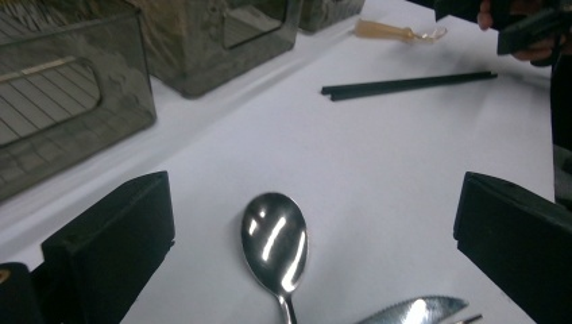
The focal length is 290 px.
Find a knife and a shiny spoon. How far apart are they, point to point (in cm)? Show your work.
Knife: at (425, 309), depth ≈ 14.4 cm
Shiny spoon: at (273, 230), depth ≈ 15.1 cm
Offset across the image ≈ 8.5 cm
Depth offset = 15.1 - 14.4 = 0.7 cm
Distance = √(offset across the image² + depth offset²) = √(8.5² + 0.7²) = 8.5 cm
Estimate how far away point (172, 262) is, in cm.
14.3
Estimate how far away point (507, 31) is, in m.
0.234
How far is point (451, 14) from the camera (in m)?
0.320
